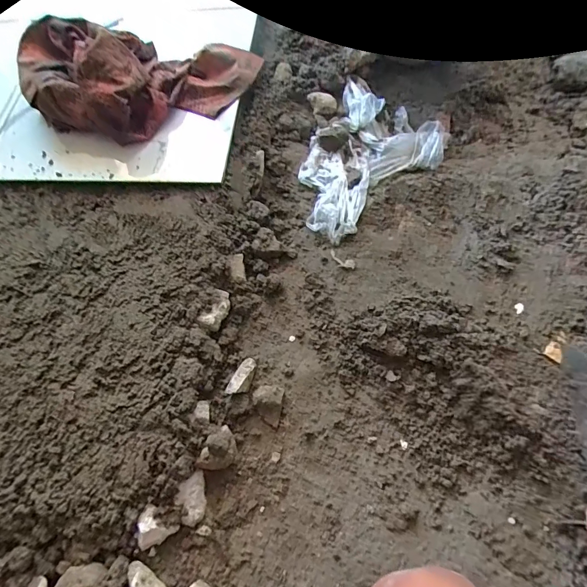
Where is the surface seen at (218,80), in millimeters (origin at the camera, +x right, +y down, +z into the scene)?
(-152, -427, 779)

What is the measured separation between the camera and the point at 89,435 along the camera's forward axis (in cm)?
55.3

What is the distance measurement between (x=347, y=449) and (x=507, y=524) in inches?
8.58

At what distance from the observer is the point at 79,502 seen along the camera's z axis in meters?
0.516

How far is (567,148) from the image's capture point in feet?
2.366

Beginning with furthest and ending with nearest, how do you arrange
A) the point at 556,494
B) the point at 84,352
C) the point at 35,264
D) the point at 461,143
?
the point at 461,143
the point at 35,264
the point at 84,352
the point at 556,494

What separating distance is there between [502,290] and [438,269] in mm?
103

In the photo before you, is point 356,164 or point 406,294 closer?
point 406,294

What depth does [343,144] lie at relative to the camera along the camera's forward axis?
0.784 metres

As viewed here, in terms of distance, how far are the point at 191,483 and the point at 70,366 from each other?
259 millimetres

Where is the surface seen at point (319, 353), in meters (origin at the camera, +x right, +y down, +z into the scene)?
(0.041, 0.096, 0.629)

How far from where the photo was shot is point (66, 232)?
0.694 meters

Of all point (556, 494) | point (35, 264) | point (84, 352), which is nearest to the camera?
point (556, 494)

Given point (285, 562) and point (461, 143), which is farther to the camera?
point (461, 143)

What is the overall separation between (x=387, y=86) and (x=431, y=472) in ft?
2.428

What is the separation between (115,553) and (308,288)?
46.4cm

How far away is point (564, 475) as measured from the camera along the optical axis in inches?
20.45

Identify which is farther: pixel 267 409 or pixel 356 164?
pixel 356 164

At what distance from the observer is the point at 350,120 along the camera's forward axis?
0.802 meters

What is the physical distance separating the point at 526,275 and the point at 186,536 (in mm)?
644

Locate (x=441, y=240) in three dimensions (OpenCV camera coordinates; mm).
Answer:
(258, -93, 691)

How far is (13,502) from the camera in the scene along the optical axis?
522 millimetres

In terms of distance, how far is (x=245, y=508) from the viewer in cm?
55.9
